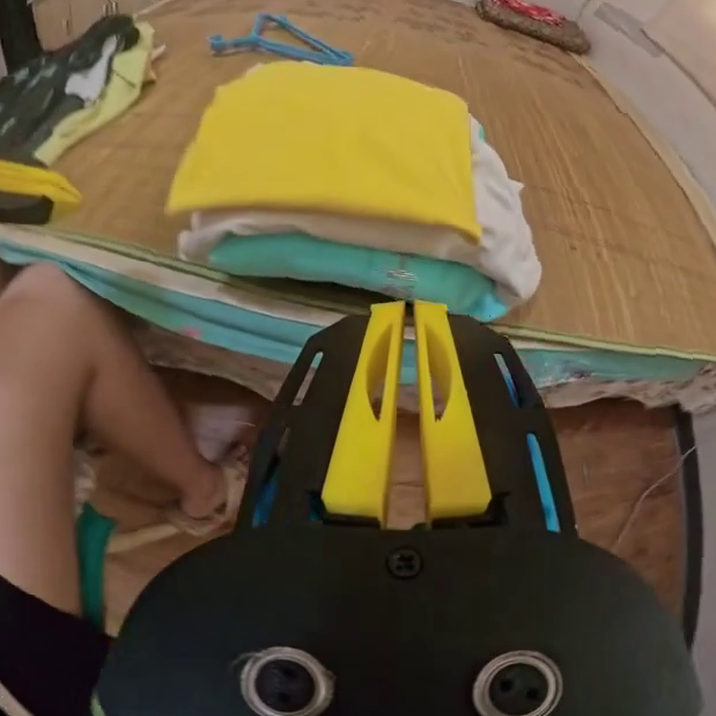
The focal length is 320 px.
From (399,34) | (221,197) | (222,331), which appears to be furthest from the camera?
(399,34)

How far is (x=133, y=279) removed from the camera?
11.16 inches

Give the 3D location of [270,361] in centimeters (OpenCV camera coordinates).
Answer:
(-10.8, 0.6, 39.3)

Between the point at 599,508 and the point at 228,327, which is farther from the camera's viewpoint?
the point at 599,508

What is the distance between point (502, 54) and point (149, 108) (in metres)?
1.04

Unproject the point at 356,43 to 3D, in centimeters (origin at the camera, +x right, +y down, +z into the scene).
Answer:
(-3.2, -78.0, 57.0)

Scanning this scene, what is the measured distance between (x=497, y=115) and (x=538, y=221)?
1.027ft

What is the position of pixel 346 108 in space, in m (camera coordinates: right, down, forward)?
(-0.016, -0.208, 0.222)

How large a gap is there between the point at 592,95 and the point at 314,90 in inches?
43.61

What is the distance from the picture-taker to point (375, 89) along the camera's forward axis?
237mm

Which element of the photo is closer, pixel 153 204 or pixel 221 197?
pixel 221 197

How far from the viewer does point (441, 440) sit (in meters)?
0.07

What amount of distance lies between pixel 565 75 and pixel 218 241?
1.28 metres

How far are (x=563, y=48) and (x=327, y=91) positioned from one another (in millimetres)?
1691

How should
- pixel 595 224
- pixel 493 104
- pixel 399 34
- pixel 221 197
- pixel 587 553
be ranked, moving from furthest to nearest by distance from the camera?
pixel 399 34 → pixel 493 104 → pixel 595 224 → pixel 221 197 → pixel 587 553

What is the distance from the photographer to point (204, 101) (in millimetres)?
410

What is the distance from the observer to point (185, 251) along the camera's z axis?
0.25 meters

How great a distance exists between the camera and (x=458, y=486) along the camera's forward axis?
64mm

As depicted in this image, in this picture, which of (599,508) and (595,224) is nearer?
(595,224)

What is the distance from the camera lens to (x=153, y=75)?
16.77 inches

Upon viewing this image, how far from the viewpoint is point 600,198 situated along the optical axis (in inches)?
16.59

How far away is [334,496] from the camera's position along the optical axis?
0.07 metres

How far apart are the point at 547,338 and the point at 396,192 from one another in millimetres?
240
